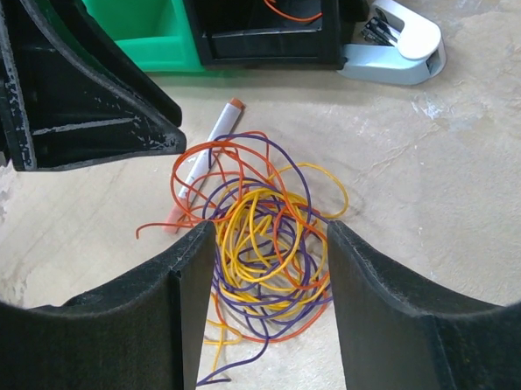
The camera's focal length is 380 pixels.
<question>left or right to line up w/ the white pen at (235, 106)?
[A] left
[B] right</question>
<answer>A</answer>
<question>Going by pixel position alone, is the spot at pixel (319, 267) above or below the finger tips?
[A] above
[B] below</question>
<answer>B</answer>
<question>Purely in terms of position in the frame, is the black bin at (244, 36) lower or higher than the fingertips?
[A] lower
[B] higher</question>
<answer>B</answer>
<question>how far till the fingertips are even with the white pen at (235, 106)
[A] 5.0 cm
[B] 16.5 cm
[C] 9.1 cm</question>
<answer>B</answer>
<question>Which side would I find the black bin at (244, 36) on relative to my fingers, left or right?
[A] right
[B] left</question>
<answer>B</answer>
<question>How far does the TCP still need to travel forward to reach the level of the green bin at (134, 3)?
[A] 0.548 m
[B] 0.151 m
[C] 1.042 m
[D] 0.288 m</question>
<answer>D</answer>
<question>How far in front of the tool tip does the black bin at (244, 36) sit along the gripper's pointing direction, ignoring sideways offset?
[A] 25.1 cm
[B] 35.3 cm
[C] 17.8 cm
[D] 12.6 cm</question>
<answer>C</answer>
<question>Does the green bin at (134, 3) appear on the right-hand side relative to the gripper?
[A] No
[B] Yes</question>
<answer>A</answer>
